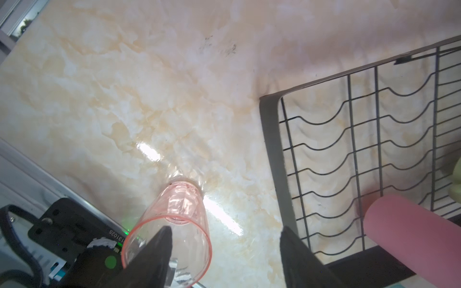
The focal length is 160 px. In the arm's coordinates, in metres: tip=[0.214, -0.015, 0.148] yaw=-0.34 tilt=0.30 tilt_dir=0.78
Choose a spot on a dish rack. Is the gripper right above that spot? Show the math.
Dish rack: pixel (292, 150)
Spot straight below the gripper: (209, 161)
Gap right in the image ≈ 0.123 m
Gap up in the image ≈ 0.012 m
Image right, in the arm's axes = (cos(yaw), sin(yaw)) = (cos(-0.34), sin(-0.34)) = (0.943, -0.333)
Image up, in the arm's axes = (-sin(yaw), cos(yaw)) = (0.333, 0.943)
Move = gap right · image right + gap up · image up = 0.123 · (0.943, -0.333) + 0.012 · (0.333, 0.943) = (0.120, -0.030) m
Target = tip + move = (0.214, -0.015) + (0.120, -0.030) = (0.334, -0.045) m
Length of the move = √(0.120² + (-0.030)²) = 0.124 m
Lined up (within 0.02 m)? 0.124 ≥ 0.02, so no
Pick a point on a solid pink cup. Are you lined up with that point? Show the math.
Solid pink cup: pixel (415, 242)
Spot straight below the gripper: (209, 161)
Gap right in the image ≈ 0.243 m
Gap up in the image ≈ -0.081 m
Image right, in the arm's axes = (cos(yaw), sin(yaw)) = (cos(-0.34), sin(-0.34)) = (0.943, -0.333)
Image up, in the arm's axes = (-sin(yaw), cos(yaw)) = (0.333, 0.943)
Move = gap right · image right + gap up · image up = 0.243 · (0.943, -0.333) + (-0.081) · (0.333, 0.943) = (0.202, -0.157) m
Target = tip + move = (0.214, -0.015) + (0.202, -0.157) = (0.416, -0.172) m
Length of the move = √(0.202² + (-0.157)²) = 0.256 m
Lined up (within 0.02 m)? 0.256 ≥ 0.02, so no
